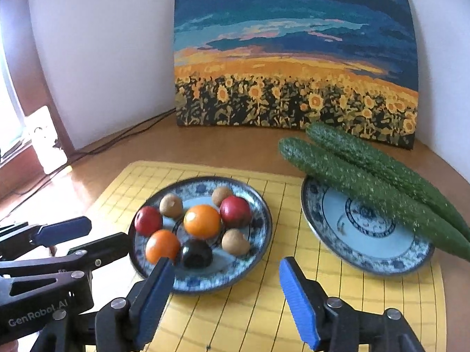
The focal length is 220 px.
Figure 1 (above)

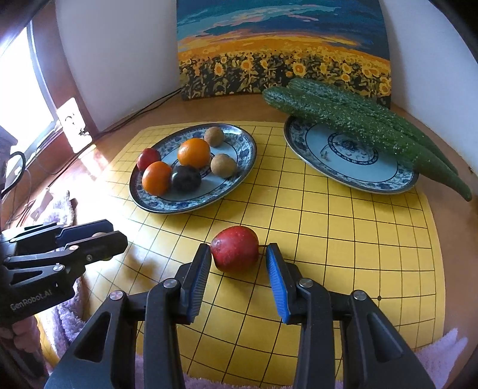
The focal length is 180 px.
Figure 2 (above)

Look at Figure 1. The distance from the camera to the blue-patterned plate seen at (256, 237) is 7.9 inches.
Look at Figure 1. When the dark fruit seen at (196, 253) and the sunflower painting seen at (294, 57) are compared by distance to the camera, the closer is the dark fruit.
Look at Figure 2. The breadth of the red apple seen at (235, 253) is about 1.2 inches.
